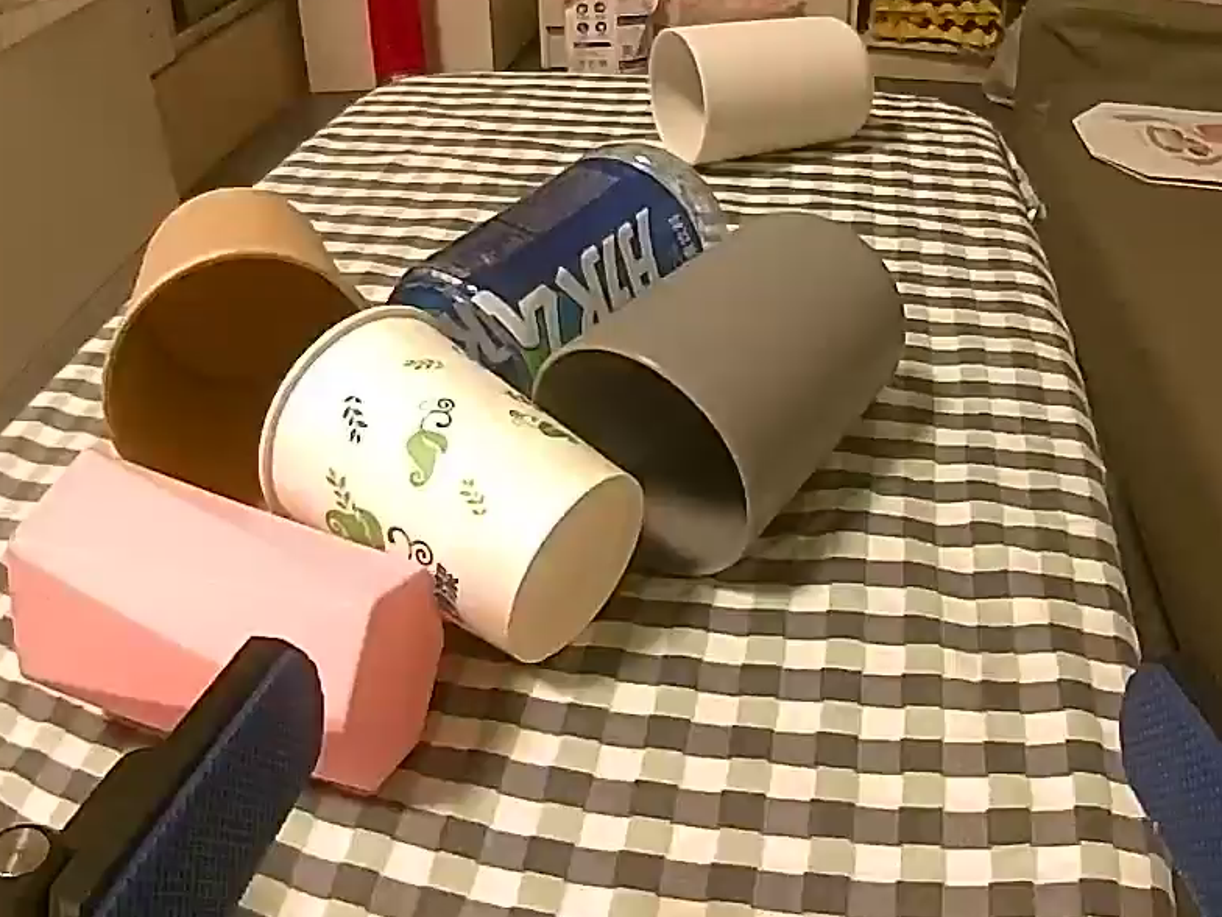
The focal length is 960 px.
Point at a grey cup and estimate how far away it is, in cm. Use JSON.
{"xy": [722, 384], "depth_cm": 23.0}
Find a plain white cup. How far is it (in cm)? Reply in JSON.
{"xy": [730, 88], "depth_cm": 44.8}
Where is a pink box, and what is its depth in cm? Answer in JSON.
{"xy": [142, 580], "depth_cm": 17.8}
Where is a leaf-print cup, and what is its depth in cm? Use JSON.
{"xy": [393, 440], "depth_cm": 21.7}
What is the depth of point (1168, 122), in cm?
108.5
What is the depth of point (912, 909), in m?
0.180
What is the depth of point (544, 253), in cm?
28.0
